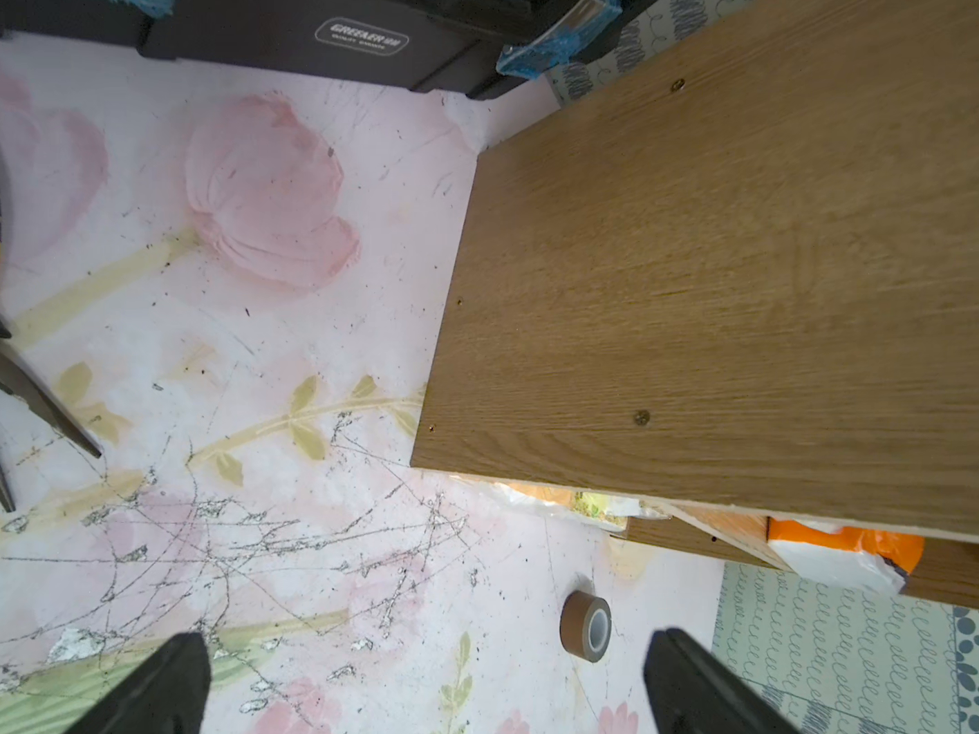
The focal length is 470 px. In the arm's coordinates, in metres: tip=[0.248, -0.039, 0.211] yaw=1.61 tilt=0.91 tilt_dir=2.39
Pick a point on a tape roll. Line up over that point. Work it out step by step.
Tape roll: at (585, 614)
Where the gripper would land: (171, 536)
Gap right in the image ≈ 0.363 m
Gap up in the image ≈ -0.106 m
Image right, in the arm's axes = (cos(yaw), sin(yaw)) = (cos(1.61), sin(1.61)) = (-0.039, 0.999)
Image up, in the arm's axes = (-sin(yaw), cos(yaw)) = (-0.999, -0.039)
Move = gap right * image right + gap up * image up = 0.363 * (-0.039, 0.999) + (-0.106) * (-0.999, -0.039) = (0.092, 0.367) m
Target = tip + move = (0.248, -0.039) + (0.092, 0.367) = (0.340, 0.328) m
Distance to move = sqrt(0.092^2 + 0.367^2) = 0.378 m
Lined up to begin with (within 0.02 m)? 0.378 >= 0.02, so no
